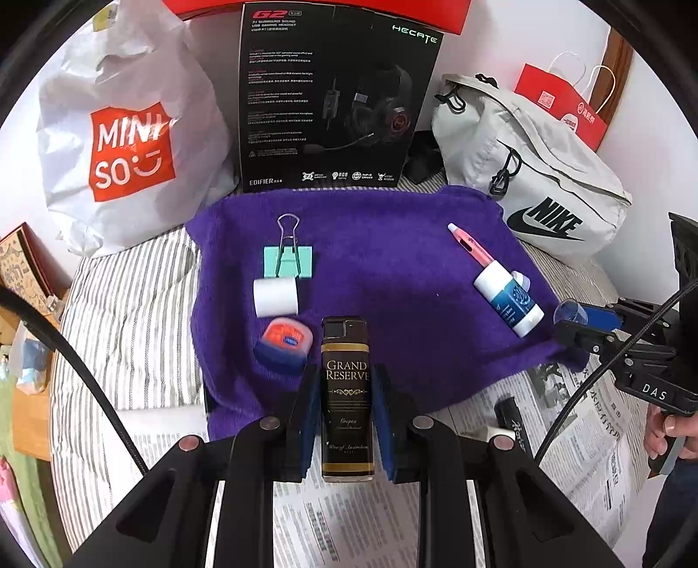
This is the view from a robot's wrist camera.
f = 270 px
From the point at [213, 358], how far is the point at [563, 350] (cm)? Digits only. 31.7
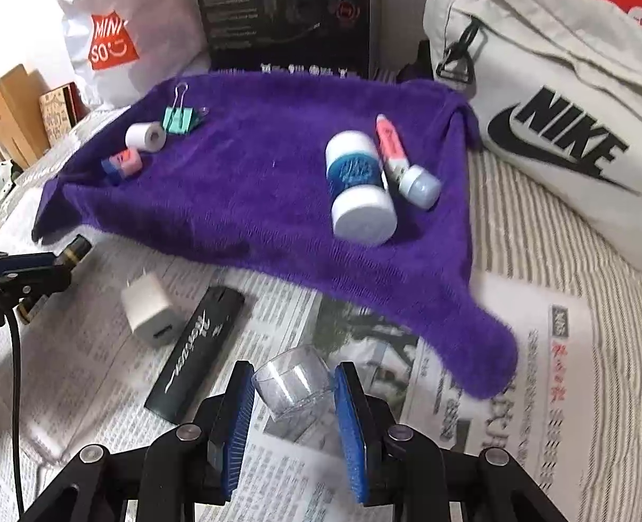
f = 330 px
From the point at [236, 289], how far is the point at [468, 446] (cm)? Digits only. 14.7
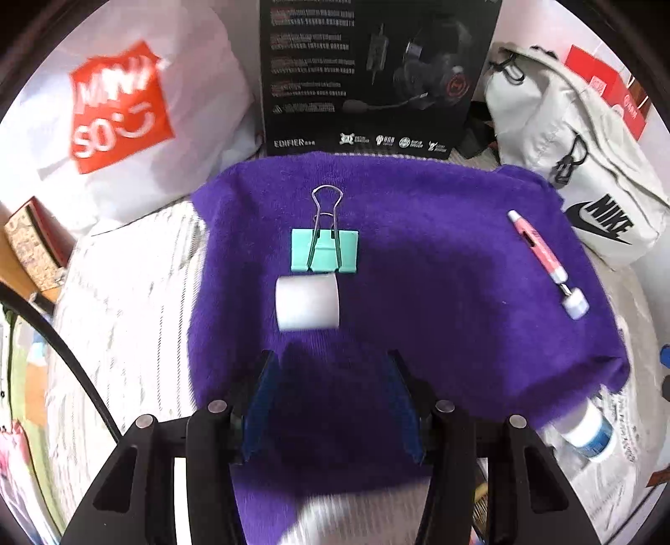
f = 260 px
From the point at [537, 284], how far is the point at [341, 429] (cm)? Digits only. 20.2
